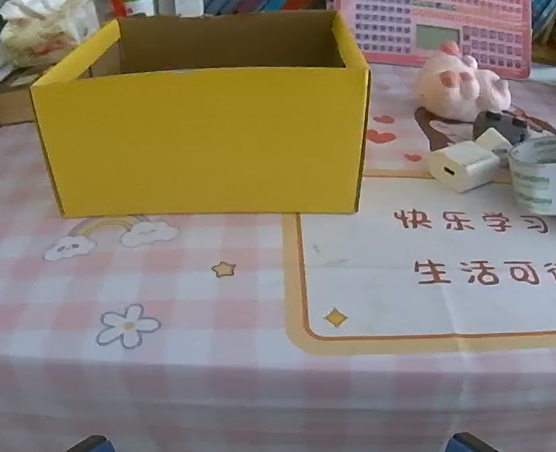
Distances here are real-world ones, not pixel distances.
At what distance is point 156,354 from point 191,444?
0.072 meters

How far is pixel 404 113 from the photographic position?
1.883ft

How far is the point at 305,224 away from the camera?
0.385 meters

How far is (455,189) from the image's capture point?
0.434m

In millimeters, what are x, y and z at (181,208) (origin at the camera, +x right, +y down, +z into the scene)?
(-75, -15, 394)

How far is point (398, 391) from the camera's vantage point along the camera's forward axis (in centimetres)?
27.9

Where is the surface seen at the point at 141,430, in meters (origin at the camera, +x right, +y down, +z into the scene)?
(-0.090, 0.130, 0.302)

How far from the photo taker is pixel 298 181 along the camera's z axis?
0.380 m

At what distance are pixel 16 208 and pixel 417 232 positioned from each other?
34.4 cm

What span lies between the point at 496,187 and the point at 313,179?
187 millimetres

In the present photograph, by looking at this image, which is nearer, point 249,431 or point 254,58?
point 249,431

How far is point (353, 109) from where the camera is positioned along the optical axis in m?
0.344

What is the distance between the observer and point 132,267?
0.347 m

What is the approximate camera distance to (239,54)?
20.70 inches

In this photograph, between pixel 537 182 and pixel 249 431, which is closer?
pixel 249 431

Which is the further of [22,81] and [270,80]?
[22,81]

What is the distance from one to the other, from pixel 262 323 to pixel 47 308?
147 millimetres

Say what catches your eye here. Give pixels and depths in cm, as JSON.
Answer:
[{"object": "pink plush pig", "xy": [464, 82], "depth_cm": 52.2}, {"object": "open yellow cardboard box", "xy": [206, 140], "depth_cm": 35.9}, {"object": "white charger plug", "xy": [461, 165], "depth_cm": 42.1}, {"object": "pink checked tablecloth", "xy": [213, 364], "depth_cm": 27.8}]
